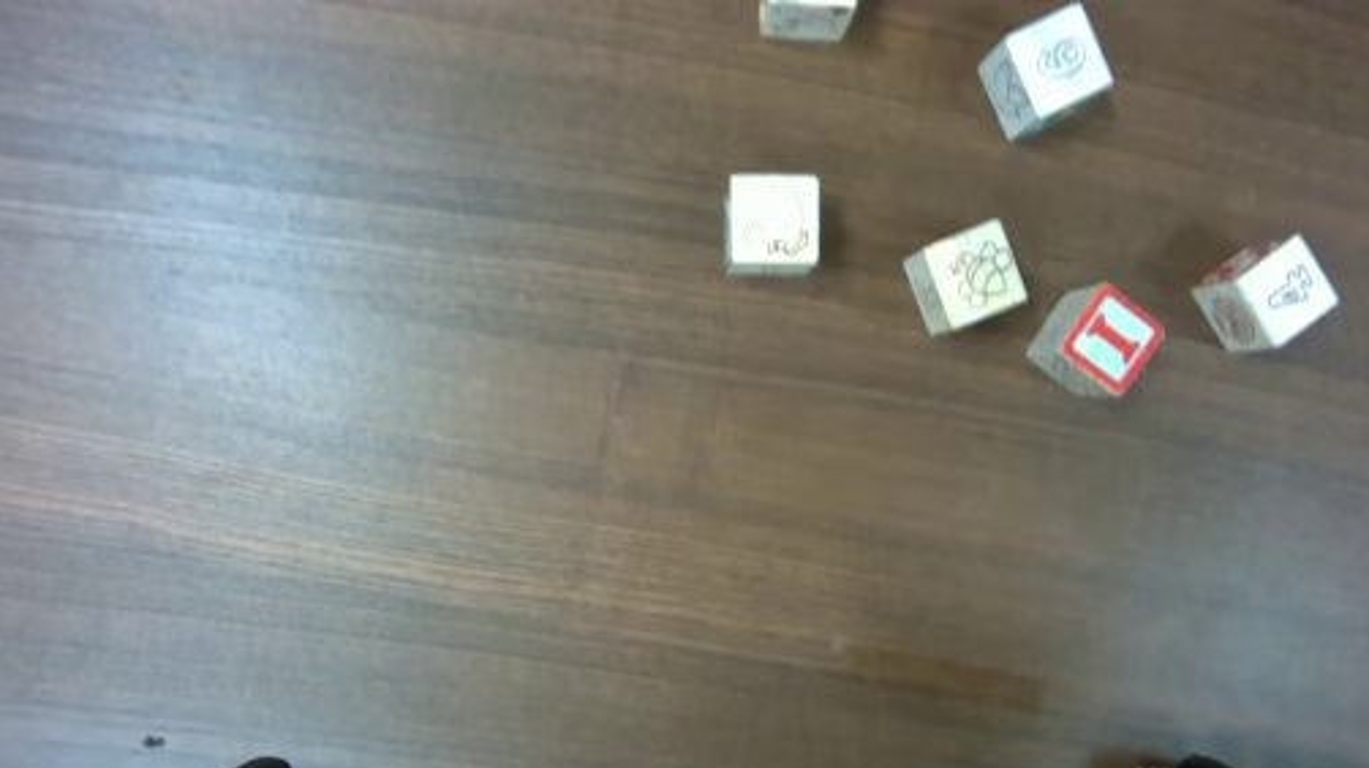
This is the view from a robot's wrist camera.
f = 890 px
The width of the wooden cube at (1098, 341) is 3.8 cm.
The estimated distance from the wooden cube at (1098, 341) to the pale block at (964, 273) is 5.5 cm.
